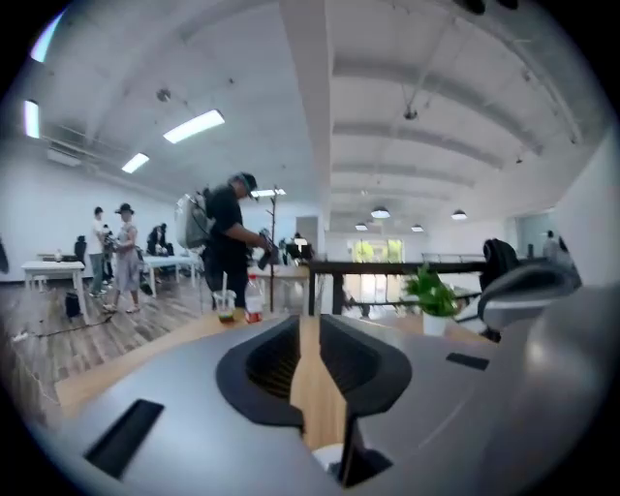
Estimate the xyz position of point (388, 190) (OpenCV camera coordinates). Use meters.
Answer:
(3.280, -2.323, 5.428)

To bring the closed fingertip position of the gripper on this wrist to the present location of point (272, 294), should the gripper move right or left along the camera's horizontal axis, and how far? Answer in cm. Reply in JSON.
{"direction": "left", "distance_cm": 39.0}

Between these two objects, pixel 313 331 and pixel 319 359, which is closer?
pixel 319 359

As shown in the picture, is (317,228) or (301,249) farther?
(317,228)

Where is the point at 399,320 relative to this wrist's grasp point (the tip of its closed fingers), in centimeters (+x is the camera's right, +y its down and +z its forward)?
(47.3, 34.5, 55.5)

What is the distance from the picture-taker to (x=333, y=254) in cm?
770.0

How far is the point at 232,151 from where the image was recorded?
3.526m

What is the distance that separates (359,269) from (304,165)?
457.2 cm

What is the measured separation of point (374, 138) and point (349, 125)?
0.681 metres

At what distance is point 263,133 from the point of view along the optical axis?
2.943 meters

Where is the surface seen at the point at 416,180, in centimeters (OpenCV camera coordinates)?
(383.4, -237.3, 434.7)

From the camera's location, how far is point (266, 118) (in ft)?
8.188

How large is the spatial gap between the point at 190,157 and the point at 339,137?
4438 mm

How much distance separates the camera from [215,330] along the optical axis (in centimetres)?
48.7

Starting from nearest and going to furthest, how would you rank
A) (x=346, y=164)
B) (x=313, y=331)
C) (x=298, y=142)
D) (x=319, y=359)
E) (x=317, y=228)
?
(x=319, y=359) < (x=313, y=331) < (x=298, y=142) < (x=346, y=164) < (x=317, y=228)

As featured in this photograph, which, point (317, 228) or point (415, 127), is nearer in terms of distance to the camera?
point (415, 127)

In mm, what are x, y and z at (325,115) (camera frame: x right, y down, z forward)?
(138, -1117, 1001)

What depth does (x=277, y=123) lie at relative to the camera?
2662 millimetres

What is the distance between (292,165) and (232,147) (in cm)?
192.2

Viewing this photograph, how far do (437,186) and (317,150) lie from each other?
584.7 centimetres

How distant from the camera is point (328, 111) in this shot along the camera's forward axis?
95.8 centimetres

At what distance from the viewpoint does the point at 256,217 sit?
5939mm

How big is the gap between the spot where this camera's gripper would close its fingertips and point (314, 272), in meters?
0.746

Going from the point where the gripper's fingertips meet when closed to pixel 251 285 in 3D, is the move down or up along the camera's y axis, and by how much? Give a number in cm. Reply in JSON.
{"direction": "down", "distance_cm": 9.3}

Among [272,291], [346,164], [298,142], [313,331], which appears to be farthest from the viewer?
[346,164]

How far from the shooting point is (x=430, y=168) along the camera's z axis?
11.748 feet

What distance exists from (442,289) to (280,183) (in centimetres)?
630.0
